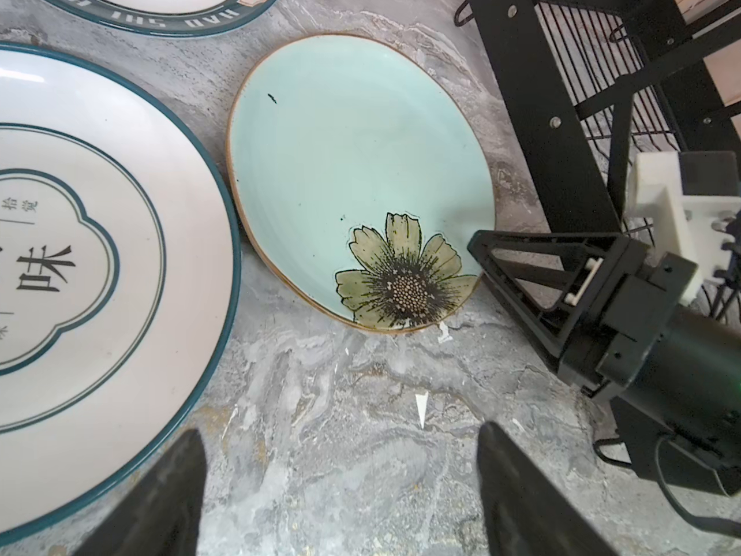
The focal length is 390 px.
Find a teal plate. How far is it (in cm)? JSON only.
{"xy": [358, 163], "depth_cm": 27.8}
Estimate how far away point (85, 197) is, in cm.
20.0
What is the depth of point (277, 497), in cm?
20.3
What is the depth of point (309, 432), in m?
0.218
